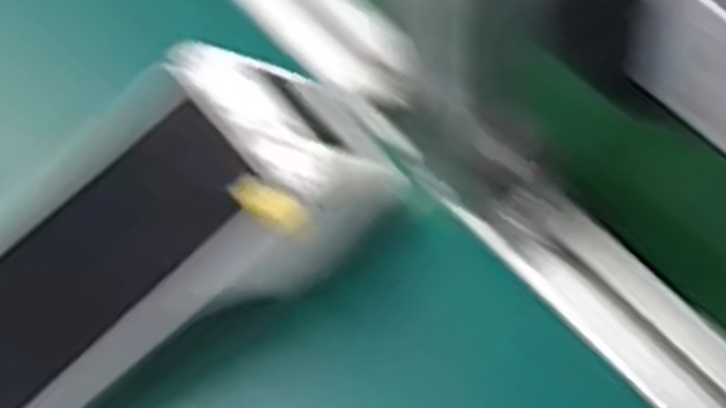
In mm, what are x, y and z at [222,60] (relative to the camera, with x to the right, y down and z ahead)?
(-56, -56, 460)

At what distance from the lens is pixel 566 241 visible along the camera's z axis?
0.47 meters

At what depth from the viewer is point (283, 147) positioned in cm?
43.9

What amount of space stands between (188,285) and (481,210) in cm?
13.3

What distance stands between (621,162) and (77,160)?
25.1 centimetres

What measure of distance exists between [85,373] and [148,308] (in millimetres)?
33

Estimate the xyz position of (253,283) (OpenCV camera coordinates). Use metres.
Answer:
(-0.042, 0.030, 0.435)

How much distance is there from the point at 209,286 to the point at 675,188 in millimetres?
242

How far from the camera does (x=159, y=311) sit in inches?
16.83

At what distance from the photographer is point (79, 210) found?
1.515ft

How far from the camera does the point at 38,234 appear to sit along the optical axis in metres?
0.47

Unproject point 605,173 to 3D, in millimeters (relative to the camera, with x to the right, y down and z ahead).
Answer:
(117, -15, 548)

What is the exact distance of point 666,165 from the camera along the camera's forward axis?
54.3cm

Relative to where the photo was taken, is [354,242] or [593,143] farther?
[593,143]

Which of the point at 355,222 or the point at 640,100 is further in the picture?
the point at 640,100

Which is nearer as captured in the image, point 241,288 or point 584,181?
point 241,288

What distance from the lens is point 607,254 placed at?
1.531 ft

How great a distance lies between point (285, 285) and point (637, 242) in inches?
7.76

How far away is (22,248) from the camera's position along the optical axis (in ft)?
1.52

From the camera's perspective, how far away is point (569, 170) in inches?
21.59
